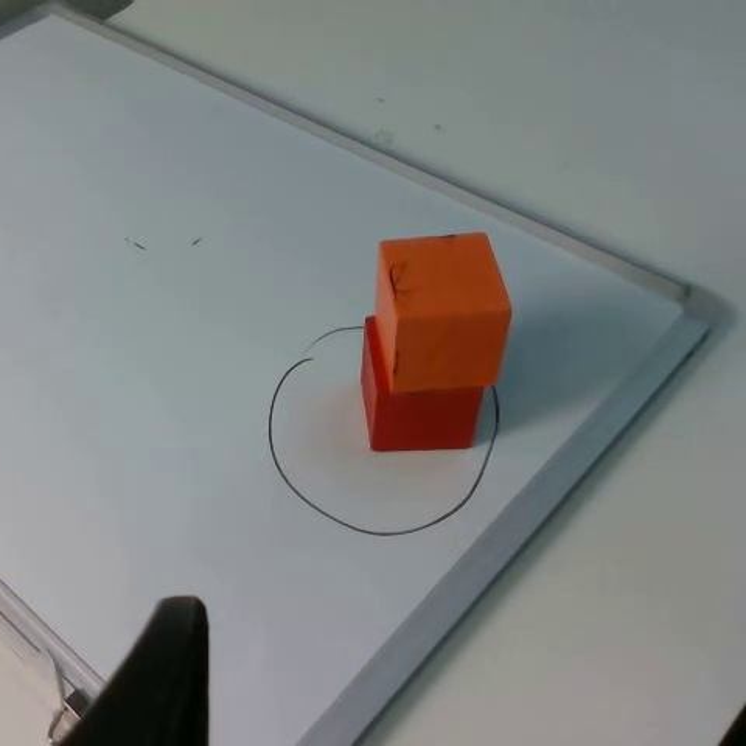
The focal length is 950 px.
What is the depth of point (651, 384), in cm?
51.3
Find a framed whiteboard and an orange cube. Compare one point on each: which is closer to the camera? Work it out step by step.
Framed whiteboard: at (53, 271), depth ≈ 59.6 cm
Orange cube: at (443, 306), depth ≈ 41.5 cm
Compare the depths: 41.5 < 59.6
Answer: orange cube
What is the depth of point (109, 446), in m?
0.50
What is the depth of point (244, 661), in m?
0.42
